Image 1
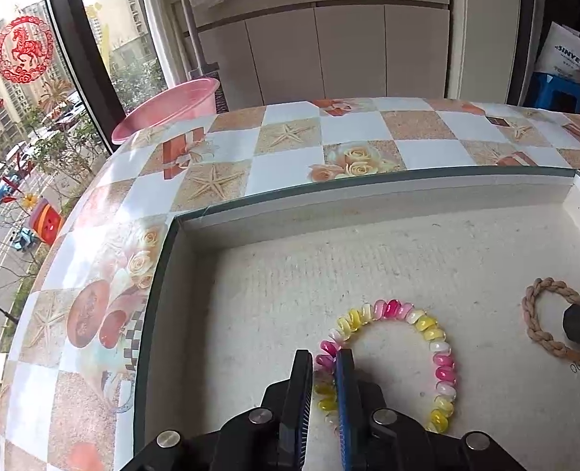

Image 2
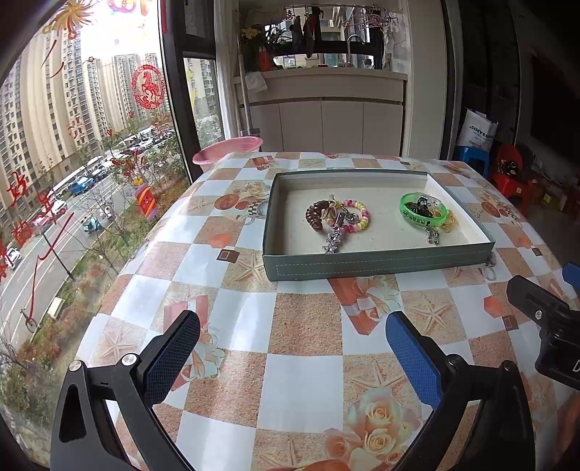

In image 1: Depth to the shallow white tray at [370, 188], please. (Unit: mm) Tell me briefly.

Maybe 163 mm.

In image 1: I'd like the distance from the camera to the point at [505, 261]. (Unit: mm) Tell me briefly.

Close to 141 mm.

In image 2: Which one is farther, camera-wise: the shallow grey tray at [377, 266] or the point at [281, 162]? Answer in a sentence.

The point at [281, 162] is farther.

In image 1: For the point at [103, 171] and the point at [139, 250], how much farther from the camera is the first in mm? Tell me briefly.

Approximately 106 mm.

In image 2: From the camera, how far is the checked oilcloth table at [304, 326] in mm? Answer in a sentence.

The camera is 193 mm from the checked oilcloth table at [304, 326].

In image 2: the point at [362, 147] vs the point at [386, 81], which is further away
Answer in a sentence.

The farther one is the point at [362, 147].

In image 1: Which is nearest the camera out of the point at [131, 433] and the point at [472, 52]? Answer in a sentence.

The point at [131, 433] is closer.

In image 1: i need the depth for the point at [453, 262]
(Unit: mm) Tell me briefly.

148 mm from the camera.

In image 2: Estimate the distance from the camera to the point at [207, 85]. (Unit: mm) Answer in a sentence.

It's about 1158 mm away.

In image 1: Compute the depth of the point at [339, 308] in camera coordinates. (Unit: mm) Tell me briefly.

Approximately 144 mm.

